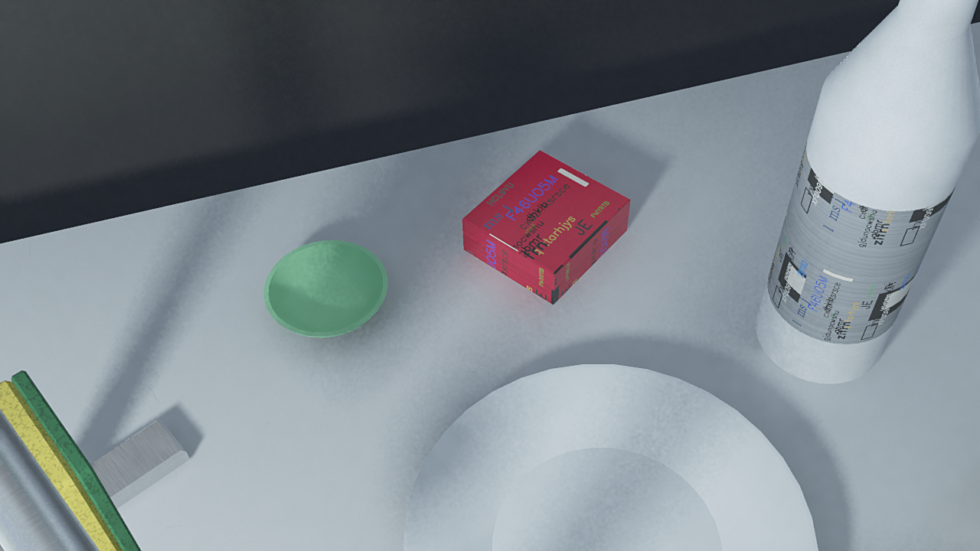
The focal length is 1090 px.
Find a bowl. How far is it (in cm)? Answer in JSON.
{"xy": [325, 288], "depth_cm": 69.4}
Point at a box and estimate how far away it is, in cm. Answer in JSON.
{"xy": [546, 226], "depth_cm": 68.9}
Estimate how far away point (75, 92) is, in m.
0.782
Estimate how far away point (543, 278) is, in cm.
67.6
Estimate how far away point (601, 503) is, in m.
0.594
